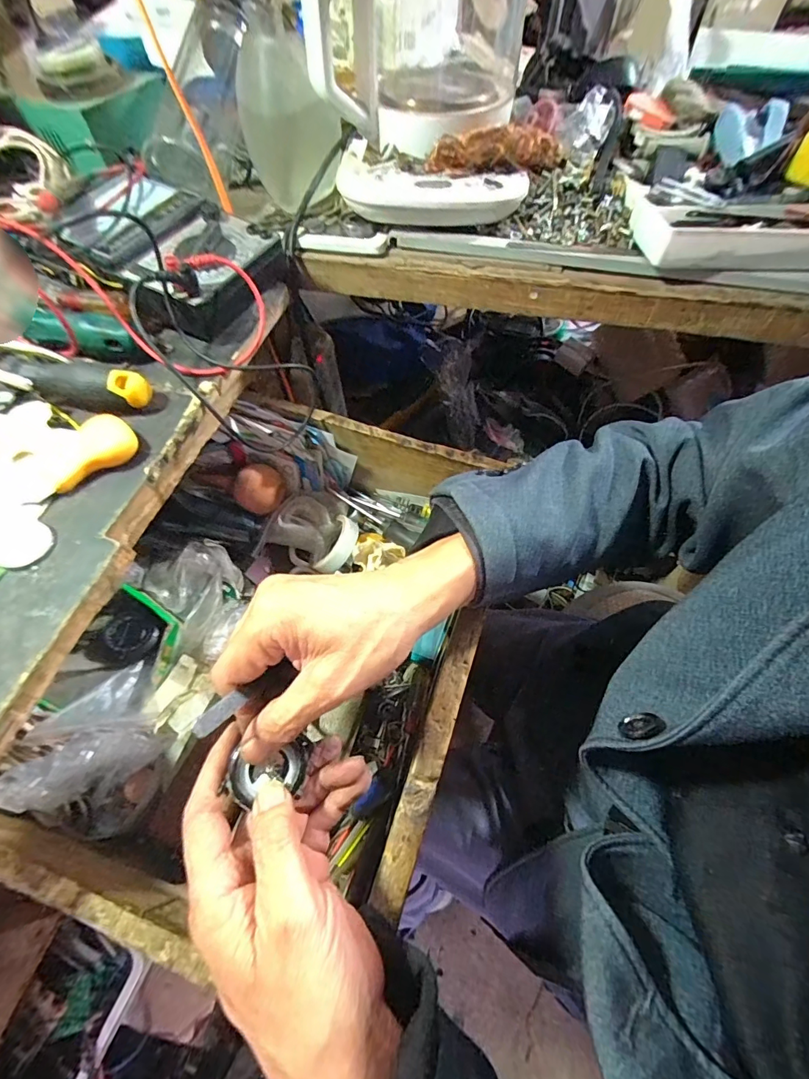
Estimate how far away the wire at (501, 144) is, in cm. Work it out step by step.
Edge pixels: (431, 151), (561, 148)
Actual size ≈ 11.3 cm
Size in the image = √((561 - 431)² + (151 - 148)²) = 130 px
Focal length ≈ 450 px
Depth = focal length × actual size / size in the image = 450 × 11.3 / 130 = 39.1 cm
